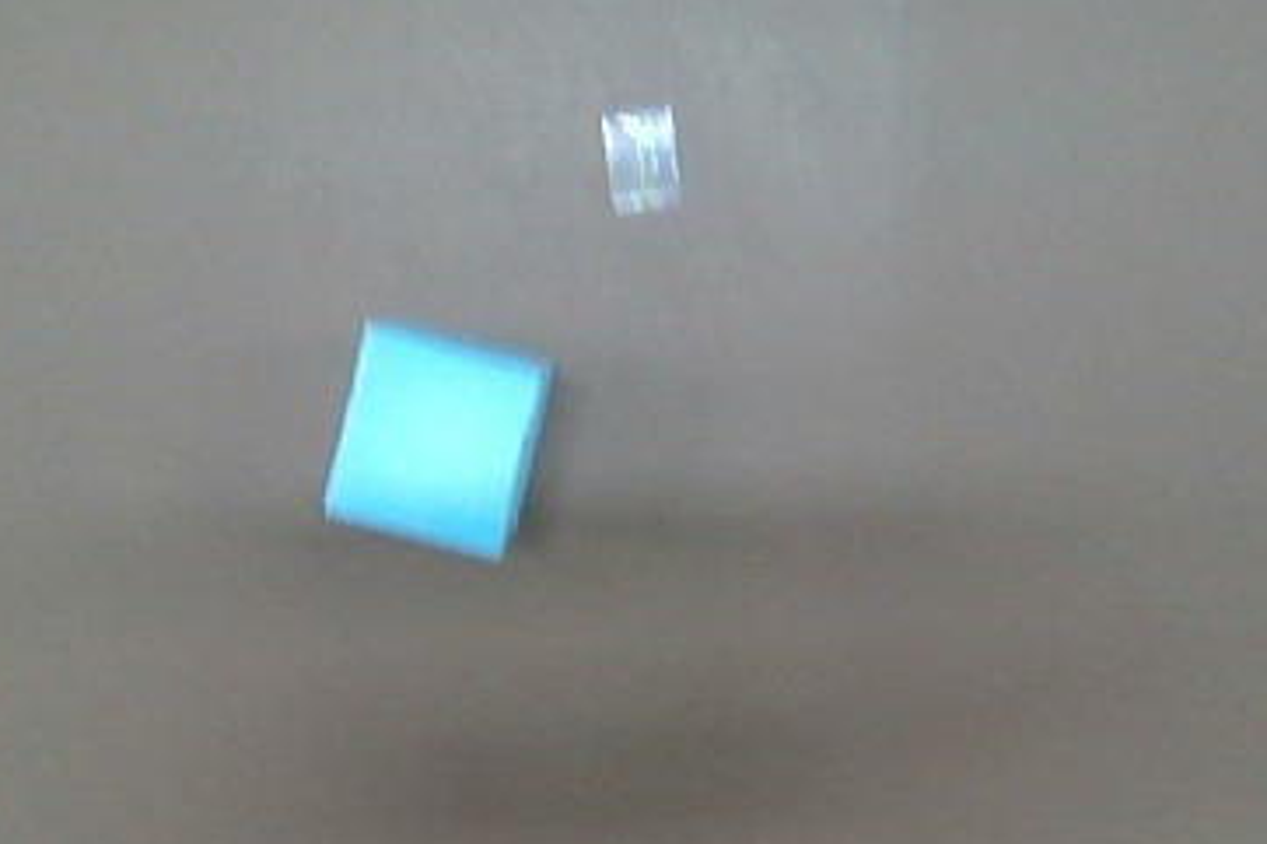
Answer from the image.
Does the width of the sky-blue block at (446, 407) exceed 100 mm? no
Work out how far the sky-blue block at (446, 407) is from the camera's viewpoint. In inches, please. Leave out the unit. 17.4
